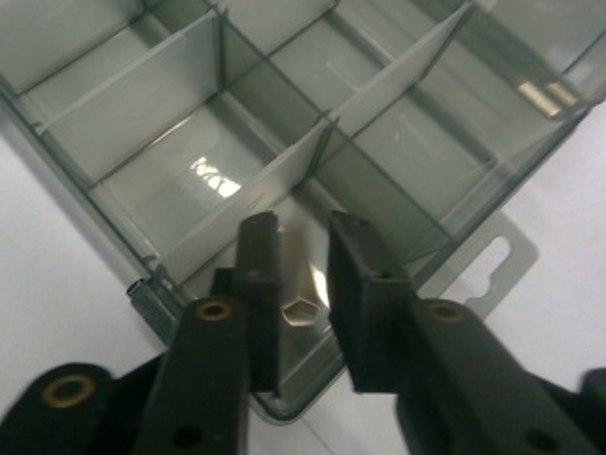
In this picture, how far from the camera is pixel (27, 364)?
12.4 centimeters
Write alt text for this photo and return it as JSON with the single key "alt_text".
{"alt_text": "Dark gripper fingers reaching over a clear plastic compartment box with a small metal hex-shaped piece in one section, on a white surface."}
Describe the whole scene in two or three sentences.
A translucent, grey-green plastic organizer box with several divided compartments sits on a white surface. Two black gripper fingers reach in from the bottom of the view, on either side of a small, shiny hexagonal metal piece in the nearest compartment. The other compartments in view look empty.
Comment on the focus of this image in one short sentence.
The image is somewhat soft, with the nearest parts of the gripper looking blurry.
Work out how far pixel (84, 152) is from the camera's viewpoint.
12.2 centimeters
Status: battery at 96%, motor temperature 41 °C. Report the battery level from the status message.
96%
Distance of the small silver hex nut at (300, 313) from the lens?
12.7 centimeters
Give me the range from the camera to pixel (398, 232).
13.4 centimeters
